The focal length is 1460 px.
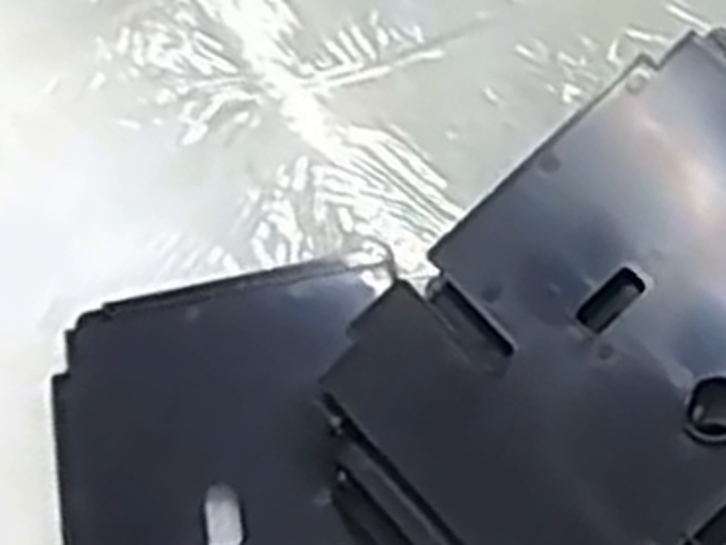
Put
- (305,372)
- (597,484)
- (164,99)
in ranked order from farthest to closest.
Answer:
(164,99) > (305,372) > (597,484)

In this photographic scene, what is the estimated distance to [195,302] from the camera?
0.550m

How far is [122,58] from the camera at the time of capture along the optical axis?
60.5cm

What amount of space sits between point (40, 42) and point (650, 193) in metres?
0.280

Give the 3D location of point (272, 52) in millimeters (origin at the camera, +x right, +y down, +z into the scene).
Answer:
(-34, -86, 594)

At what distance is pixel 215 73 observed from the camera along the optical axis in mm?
593

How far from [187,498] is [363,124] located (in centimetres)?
16.0

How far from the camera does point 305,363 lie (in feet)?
1.713

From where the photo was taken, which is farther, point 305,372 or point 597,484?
point 305,372

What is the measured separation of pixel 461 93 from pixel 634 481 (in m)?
0.202

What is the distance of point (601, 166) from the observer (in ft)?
1.507

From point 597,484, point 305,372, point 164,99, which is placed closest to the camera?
point 597,484

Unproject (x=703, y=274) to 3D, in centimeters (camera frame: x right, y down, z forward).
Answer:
(10.3, 0.0, 43.6)

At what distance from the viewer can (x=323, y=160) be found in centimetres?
57.0

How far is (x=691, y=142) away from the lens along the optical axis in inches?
17.83

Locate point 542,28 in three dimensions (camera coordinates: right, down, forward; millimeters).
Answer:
(70, -96, 577)

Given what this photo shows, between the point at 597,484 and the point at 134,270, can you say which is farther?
the point at 134,270

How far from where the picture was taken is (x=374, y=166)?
566 millimetres

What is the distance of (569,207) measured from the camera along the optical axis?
0.457 metres

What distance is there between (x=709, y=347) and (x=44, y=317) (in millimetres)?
253

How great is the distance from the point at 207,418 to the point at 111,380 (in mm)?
41

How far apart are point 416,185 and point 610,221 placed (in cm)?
12.3
